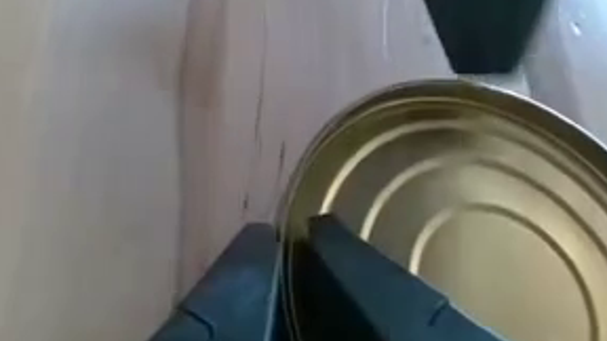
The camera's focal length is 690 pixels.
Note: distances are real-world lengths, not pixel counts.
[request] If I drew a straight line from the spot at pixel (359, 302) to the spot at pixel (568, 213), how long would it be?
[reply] That's roughly 66 mm.
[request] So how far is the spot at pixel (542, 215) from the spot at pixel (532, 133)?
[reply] approx 16 mm
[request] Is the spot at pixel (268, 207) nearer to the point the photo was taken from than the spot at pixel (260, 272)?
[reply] no
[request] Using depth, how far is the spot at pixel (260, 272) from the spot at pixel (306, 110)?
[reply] Roughly 43 mm.
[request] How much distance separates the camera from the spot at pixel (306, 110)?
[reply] 120 mm or so.
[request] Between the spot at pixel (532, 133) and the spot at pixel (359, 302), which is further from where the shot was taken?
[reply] My answer is the spot at pixel (532, 133).
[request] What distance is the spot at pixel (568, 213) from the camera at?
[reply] Approximately 129 mm.
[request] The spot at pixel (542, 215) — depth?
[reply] Maybe 127 mm.
